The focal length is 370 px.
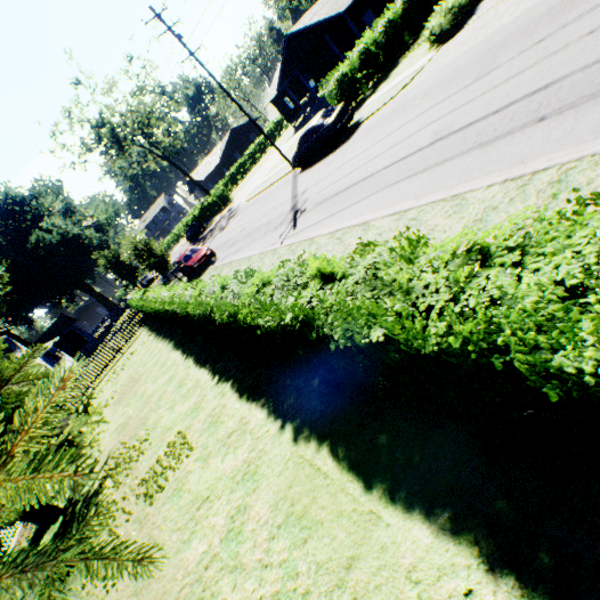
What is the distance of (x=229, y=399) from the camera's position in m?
8.37

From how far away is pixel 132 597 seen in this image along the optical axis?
5.92m

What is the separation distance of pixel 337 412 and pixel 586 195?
4.31 meters

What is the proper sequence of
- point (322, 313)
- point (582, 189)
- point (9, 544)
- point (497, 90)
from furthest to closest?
point (9, 544) → point (497, 90) → point (582, 189) → point (322, 313)

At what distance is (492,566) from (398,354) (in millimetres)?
1812

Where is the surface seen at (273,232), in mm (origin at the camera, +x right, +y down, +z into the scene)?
(-1293, -3138, 16973)

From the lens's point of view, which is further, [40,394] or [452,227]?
[452,227]

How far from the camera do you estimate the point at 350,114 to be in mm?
19346

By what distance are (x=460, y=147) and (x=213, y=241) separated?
2567 cm

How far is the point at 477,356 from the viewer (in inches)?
100

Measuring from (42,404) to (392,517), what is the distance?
11.2 ft

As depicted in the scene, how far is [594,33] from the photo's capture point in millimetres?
7734

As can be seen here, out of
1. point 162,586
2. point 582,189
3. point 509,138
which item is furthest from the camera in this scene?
point 509,138

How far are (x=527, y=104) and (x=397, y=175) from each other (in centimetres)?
326

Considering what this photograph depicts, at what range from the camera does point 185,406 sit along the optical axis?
10.1 meters

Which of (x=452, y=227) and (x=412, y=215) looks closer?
(x=452, y=227)

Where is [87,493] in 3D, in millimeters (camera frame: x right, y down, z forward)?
(-6844, 6201, 11173)

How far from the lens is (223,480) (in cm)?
637

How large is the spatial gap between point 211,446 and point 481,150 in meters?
8.34

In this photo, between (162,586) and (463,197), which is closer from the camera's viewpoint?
(162,586)

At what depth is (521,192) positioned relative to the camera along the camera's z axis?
19.0ft

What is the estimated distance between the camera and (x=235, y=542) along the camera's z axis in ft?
16.8

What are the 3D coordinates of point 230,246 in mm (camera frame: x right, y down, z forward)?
(-4424, -3342, 22956)
